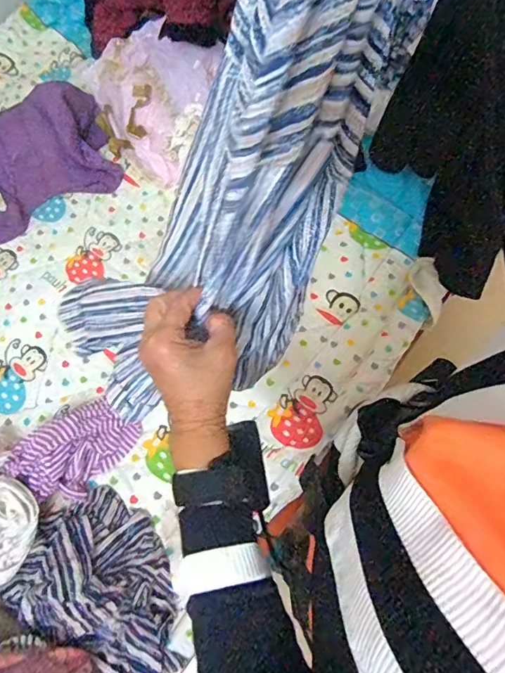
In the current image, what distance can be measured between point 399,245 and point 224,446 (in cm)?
78.8

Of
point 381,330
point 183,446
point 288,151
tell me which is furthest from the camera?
point 381,330

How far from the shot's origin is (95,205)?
1.01 m

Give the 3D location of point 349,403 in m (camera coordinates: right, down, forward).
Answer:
(0.180, 0.120, 0.866)

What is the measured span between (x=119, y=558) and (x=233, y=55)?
0.77m

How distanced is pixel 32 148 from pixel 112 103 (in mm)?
223

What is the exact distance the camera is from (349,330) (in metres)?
0.94

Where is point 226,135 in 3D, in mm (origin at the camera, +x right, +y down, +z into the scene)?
(-16, -129, 277)

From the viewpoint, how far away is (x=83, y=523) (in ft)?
2.56

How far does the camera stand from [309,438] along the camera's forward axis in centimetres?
85.6

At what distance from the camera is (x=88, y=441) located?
0.82m

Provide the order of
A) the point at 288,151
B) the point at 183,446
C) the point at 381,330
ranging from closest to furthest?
1. the point at 288,151
2. the point at 183,446
3. the point at 381,330

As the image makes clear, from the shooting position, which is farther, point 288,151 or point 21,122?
point 21,122

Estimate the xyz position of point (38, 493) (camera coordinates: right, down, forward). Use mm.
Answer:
(-361, 261, 762)

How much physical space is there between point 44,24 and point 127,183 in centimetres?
53.9

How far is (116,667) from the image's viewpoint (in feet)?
2.32

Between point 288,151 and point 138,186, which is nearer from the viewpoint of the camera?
point 288,151

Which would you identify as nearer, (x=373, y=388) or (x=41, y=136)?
(x=373, y=388)

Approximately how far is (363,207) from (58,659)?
3.242ft

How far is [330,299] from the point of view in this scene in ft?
3.18

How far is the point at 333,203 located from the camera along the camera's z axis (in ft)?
1.06

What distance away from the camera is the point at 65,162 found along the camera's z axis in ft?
3.22

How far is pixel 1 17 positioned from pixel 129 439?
1147 millimetres
